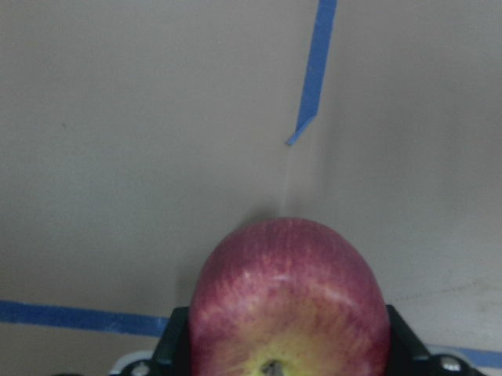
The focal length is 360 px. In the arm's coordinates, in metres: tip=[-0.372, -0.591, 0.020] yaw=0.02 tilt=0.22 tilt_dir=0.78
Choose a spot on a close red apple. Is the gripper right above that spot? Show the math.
Close red apple: pixel (288, 305)
Going straight down, the gripper lands at: (281, 319)
Error right in the image ≈ -0.005 m
Error up in the image ≈ 0.016 m
Image right, in the arm's axes = (cos(yaw), sin(yaw)) = (cos(0.02), sin(0.02)) = (1.000, 0.020)
Image up, in the arm's axes = (-sin(yaw), cos(yaw)) = (-0.020, 1.000)
Move = error right × image right + error up × image up = -0.005 × (1.000, 0.020) + 0.016 × (-0.020, 1.000) = (-0.005, 0.016) m
Target = tip + move = (-0.372, -0.591) + (-0.005, 0.016) = (-0.377, -0.575) m
Distance to move = √((-0.005)² + 0.016²) = 0.017 m
Lined up (within 0.02 m)? 0.017 < 0.02, so yes
